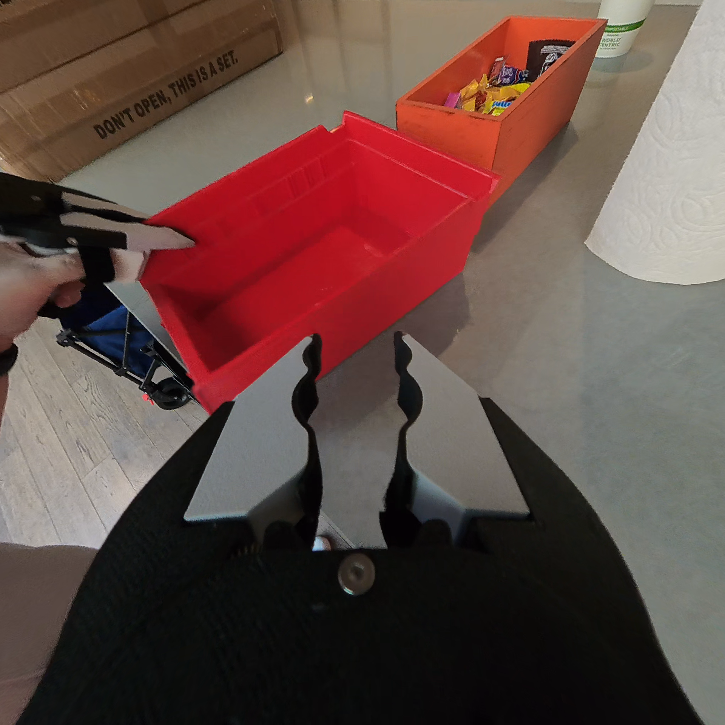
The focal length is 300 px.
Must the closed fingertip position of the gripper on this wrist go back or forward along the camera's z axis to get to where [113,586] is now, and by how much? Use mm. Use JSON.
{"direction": "back", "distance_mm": 101}

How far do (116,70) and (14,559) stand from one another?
32.26 inches

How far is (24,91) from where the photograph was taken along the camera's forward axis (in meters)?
0.517

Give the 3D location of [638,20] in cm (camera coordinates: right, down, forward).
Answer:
(43.5, -53.9, 47.9)

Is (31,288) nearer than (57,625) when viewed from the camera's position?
No

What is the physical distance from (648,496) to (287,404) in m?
0.265

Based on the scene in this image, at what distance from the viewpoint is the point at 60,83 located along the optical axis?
1.773 feet

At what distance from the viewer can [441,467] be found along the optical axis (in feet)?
0.238

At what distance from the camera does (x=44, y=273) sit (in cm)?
25.3

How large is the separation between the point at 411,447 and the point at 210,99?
954mm

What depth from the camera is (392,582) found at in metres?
0.049

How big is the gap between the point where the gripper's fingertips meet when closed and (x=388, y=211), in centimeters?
29.3

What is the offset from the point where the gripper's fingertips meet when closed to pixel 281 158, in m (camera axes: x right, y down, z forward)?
(-0.084, -0.203, 0.168)

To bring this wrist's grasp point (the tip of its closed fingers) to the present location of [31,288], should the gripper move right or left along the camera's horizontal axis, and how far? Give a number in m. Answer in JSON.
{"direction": "left", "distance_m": 0.272}

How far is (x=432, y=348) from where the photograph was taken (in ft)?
0.968

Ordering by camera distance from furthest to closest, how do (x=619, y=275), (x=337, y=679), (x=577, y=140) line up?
(x=577, y=140), (x=619, y=275), (x=337, y=679)

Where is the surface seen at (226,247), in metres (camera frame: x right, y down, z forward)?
(-0.151, -0.129, 0.339)

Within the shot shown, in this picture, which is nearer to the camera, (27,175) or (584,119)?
(584,119)

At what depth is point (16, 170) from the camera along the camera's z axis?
1.819 feet

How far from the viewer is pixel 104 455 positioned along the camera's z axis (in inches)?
58.28

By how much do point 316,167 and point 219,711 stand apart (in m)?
0.415

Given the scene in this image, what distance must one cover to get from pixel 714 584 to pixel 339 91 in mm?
848

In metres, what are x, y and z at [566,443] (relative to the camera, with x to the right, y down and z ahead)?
(0.158, 0.063, 0.236)

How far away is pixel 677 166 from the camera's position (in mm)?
221

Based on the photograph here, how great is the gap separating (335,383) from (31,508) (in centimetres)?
197.3

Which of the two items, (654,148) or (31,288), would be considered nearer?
(654,148)

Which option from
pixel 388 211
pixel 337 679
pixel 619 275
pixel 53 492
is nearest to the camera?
pixel 337 679
